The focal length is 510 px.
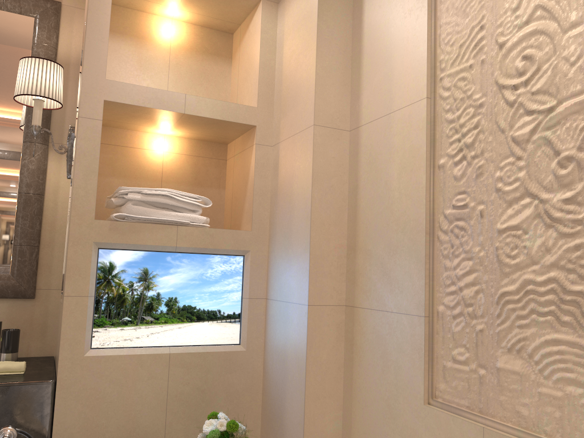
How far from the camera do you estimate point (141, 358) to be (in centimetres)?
185

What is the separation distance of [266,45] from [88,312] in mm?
1291

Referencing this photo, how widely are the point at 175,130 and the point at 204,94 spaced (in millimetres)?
296

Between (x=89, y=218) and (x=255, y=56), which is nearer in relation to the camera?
(x=89, y=218)

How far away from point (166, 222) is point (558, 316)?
1373 millimetres

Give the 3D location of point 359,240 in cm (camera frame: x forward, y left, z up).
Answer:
(176, -23, -7)

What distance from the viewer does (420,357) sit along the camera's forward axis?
1431 millimetres

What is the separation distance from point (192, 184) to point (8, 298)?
90cm

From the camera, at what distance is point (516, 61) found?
1245mm

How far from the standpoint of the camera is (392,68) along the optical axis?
1665 millimetres

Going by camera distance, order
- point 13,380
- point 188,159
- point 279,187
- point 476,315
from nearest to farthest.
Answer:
point 476,315 < point 13,380 < point 279,187 < point 188,159

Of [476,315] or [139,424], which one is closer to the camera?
[476,315]

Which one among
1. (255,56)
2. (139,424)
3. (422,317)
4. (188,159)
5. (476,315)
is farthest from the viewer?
(188,159)

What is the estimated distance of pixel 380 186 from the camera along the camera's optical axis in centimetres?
167

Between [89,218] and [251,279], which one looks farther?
[251,279]

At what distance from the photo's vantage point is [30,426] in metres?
1.67

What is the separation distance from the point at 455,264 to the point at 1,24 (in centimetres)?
209

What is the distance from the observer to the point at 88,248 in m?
1.80

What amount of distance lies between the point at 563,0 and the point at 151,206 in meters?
1.47

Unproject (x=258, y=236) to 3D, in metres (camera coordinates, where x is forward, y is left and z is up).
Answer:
(2.09, 0.14, -0.07)

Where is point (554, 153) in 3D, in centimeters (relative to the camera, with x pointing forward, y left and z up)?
(113, -59, 15)

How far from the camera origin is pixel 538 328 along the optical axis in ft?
3.71

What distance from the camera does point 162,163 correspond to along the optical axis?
231cm
